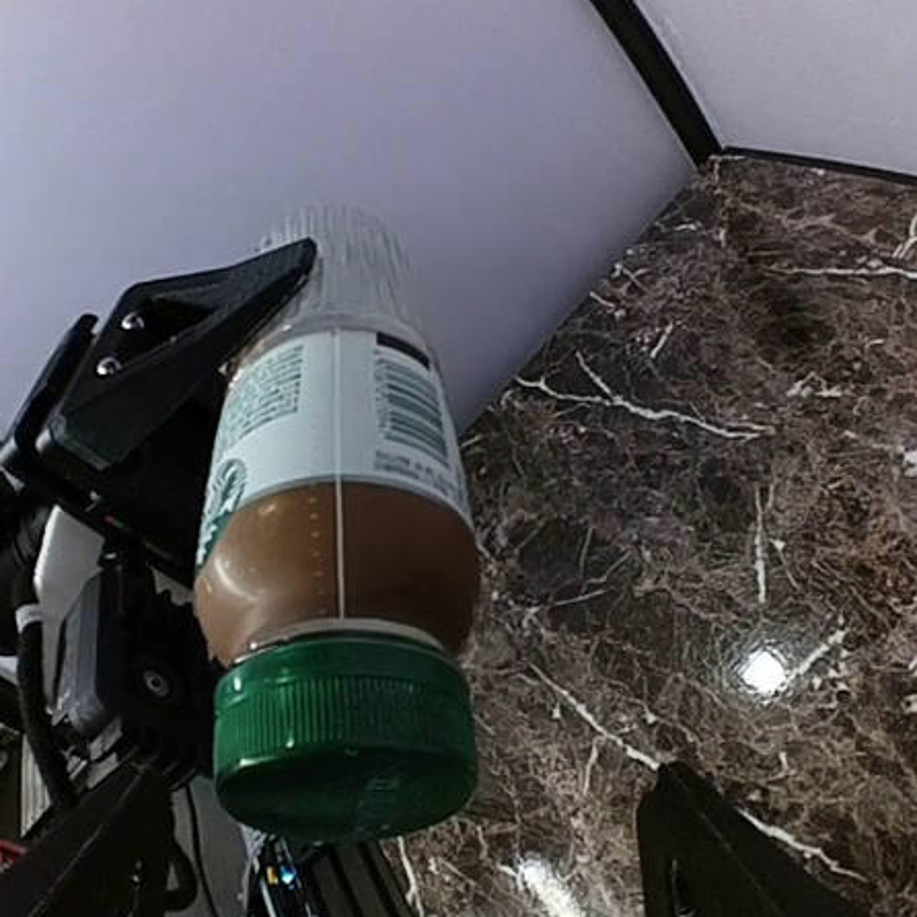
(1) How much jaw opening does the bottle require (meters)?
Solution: approximately 0.048 metres
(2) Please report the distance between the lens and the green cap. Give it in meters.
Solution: approximately 0.088 metres
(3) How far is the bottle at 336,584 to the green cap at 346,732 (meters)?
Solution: approximately 0.024 metres
